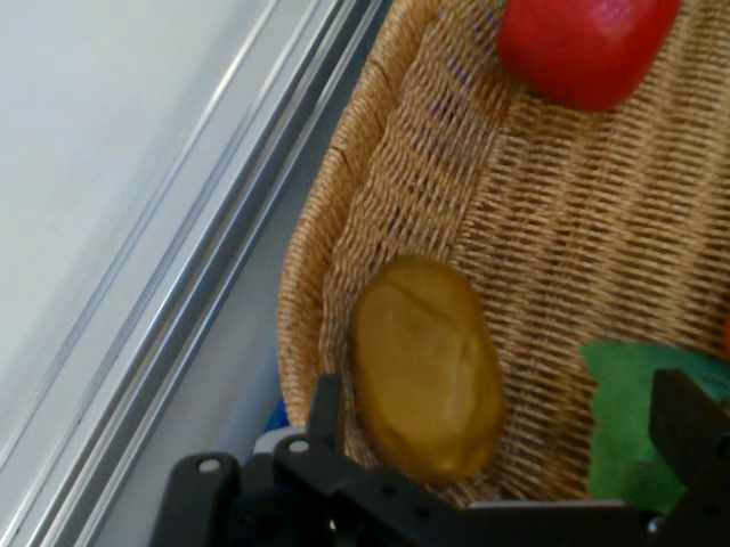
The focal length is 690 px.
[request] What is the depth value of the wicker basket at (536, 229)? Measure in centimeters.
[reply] 31.6 cm
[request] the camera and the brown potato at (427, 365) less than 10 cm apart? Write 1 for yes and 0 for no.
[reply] 0
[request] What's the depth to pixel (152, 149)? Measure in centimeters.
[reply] 44.3 cm
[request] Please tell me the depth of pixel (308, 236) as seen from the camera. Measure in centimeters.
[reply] 27.1 cm
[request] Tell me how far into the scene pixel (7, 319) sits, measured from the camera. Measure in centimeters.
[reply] 40.6 cm
